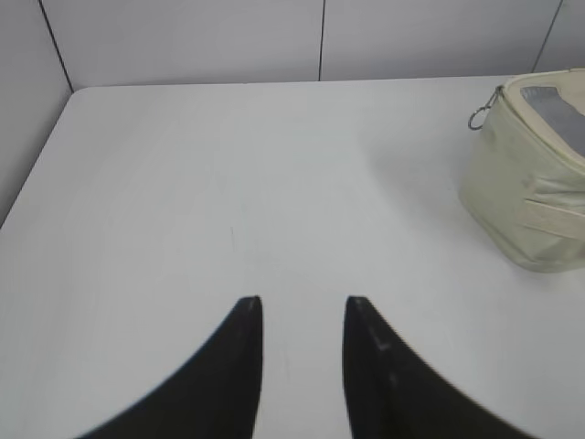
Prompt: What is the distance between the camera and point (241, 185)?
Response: 21.1 inches

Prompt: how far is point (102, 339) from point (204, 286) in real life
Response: 3.8 inches

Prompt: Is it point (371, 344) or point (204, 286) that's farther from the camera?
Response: point (204, 286)

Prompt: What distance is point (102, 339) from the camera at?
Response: 15.4 inches

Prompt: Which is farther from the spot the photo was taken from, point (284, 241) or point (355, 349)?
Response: point (284, 241)

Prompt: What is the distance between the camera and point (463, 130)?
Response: 24.8 inches

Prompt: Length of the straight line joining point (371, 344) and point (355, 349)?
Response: 0.4 inches

